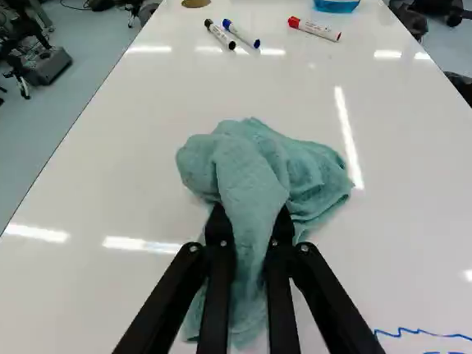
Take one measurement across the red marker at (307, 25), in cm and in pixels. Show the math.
True span ≈ 12.1 cm
Edge pixels: (288, 19), (340, 37)
Span in the image = sqrt((340 - 288)^2 + (37 - 19)^2) = 55 px
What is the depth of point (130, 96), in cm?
31.2
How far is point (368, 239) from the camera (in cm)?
19.1
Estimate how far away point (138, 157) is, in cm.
24.6
